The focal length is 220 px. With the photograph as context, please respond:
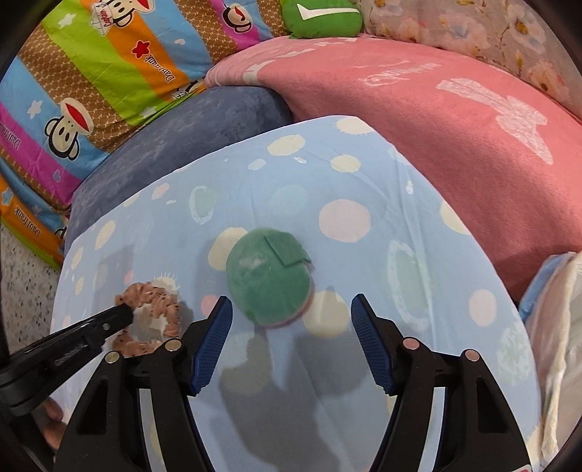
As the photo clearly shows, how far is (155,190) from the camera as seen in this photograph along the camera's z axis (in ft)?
0.99

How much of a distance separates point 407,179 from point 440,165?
110 mm

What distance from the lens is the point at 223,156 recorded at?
0.986 ft

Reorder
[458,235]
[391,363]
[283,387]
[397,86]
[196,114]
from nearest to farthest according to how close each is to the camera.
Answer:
[391,363]
[283,387]
[458,235]
[397,86]
[196,114]

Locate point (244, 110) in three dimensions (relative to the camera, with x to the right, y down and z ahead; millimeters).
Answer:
(-121, -335, 483)

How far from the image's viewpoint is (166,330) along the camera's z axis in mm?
146

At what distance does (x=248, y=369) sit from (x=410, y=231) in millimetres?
168

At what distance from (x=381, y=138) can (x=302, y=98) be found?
0.25 metres

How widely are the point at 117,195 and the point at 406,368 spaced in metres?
0.56

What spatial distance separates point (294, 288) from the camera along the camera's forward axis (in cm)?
14.2

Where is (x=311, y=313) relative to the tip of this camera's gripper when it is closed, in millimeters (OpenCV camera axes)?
(12, 13, 26)

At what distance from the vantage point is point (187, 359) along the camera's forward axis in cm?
6.9

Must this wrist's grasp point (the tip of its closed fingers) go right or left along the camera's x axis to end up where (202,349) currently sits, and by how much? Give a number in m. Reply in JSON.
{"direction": "left", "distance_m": 0.036}

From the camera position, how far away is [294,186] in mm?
229

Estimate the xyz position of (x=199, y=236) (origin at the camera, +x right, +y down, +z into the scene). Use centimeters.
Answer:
(-9.6, -0.7, 21.9)

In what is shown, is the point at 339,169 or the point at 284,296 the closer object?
the point at 284,296

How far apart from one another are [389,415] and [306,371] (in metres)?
0.07

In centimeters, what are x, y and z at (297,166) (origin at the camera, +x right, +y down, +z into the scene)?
(0.6, -8.8, 24.7)

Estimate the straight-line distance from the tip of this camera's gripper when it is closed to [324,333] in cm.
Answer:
3.6

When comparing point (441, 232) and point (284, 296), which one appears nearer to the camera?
point (284, 296)

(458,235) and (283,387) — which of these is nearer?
(283,387)

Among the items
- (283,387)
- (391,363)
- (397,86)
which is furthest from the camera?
(397,86)

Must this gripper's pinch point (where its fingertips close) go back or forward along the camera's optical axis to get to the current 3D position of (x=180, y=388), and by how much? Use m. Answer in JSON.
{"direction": "back", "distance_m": 0.074}

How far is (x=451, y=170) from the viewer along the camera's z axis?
9.51 inches

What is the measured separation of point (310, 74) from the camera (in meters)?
0.35

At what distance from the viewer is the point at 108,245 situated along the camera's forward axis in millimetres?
268

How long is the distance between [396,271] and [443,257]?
4.4cm
